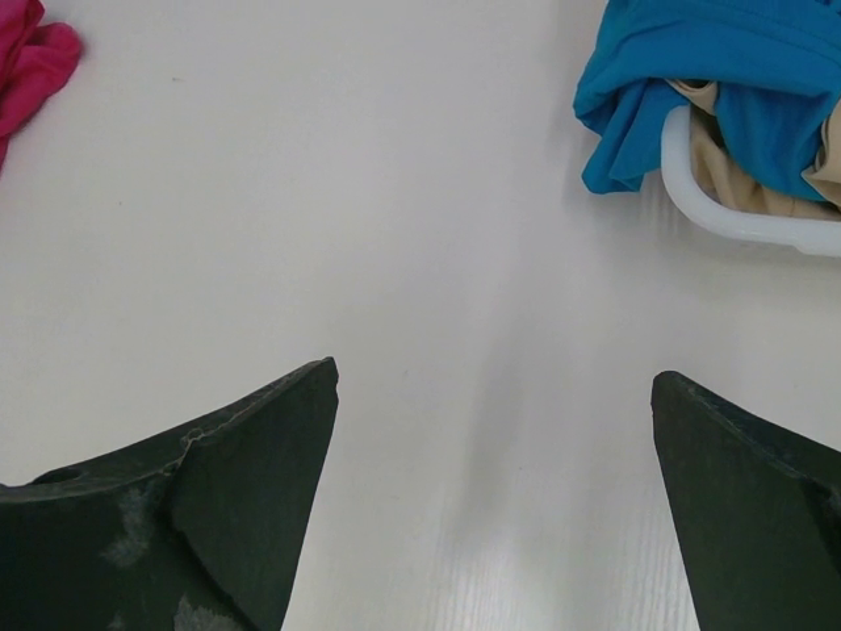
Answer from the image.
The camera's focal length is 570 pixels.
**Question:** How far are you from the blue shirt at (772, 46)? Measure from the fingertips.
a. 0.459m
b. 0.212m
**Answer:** b.

